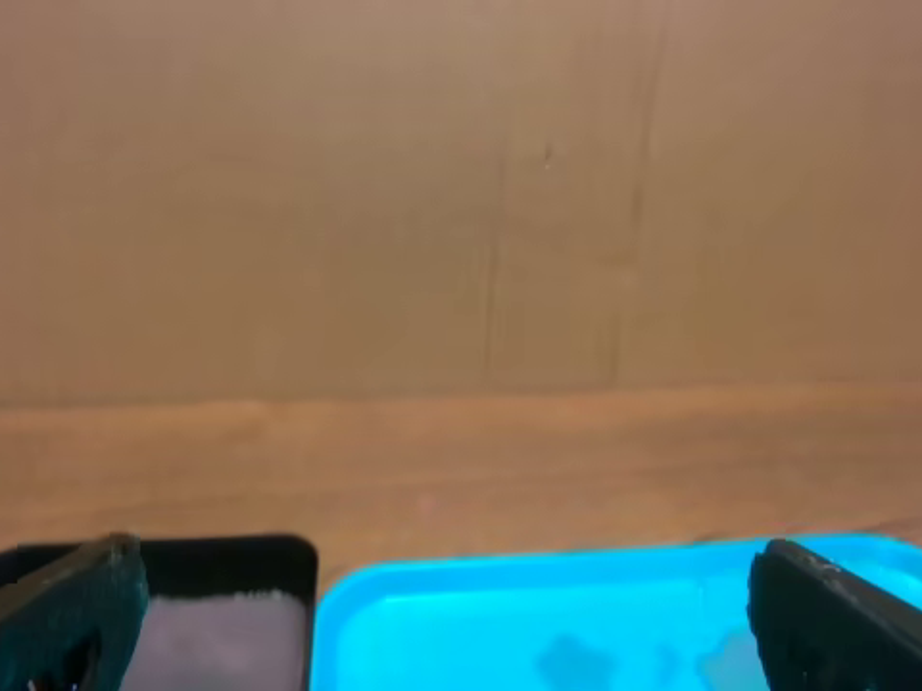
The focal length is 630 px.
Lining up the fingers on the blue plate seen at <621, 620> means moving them 4.0 in right and 9.2 in down.
